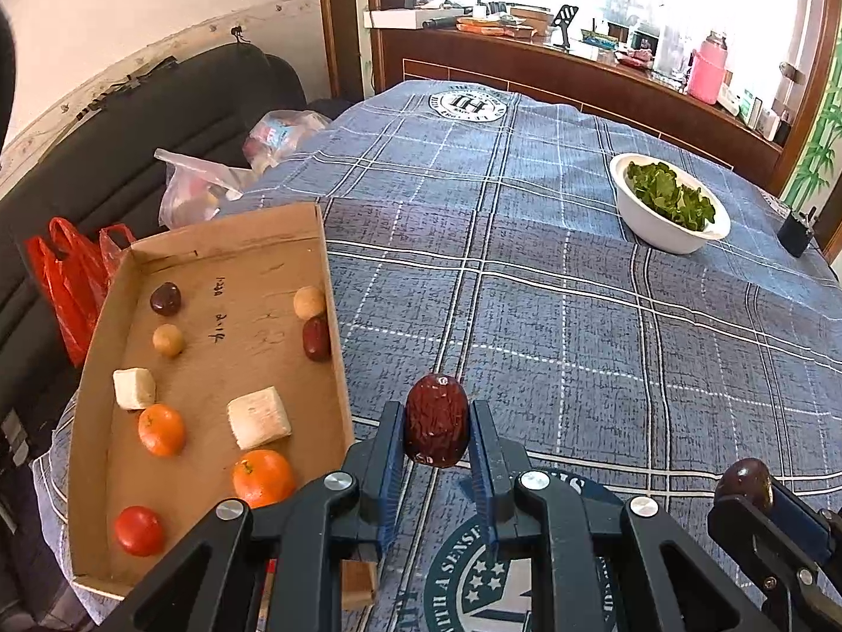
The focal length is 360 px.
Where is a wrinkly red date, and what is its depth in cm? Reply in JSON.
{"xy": [437, 428], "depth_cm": 11.0}
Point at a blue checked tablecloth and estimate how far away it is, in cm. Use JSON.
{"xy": [570, 316], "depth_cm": 27.2}
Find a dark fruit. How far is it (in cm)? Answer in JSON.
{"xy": [164, 299], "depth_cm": 23.9}
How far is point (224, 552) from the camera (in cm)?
5.2
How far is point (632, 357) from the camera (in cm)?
24.8
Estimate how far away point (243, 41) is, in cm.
79.8
